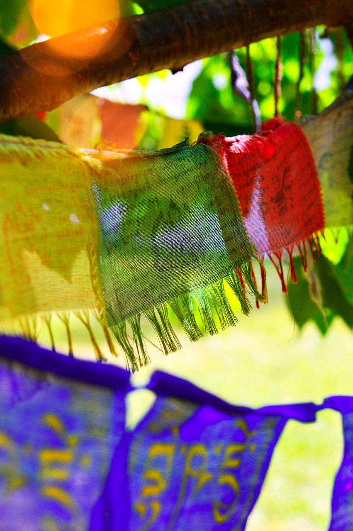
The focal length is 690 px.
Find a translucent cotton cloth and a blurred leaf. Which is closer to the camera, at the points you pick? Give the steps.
Translucent cotton cloth: at (166, 227), depth ≈ 55.7 cm
Blurred leaf: at (309, 305), depth ≈ 90.4 cm
Compare the depths: 55.7 < 90.4
Answer: translucent cotton cloth
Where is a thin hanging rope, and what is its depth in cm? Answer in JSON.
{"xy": [300, 76], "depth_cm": 76.9}
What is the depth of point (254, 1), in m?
0.669
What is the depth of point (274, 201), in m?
0.644
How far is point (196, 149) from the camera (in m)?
0.577
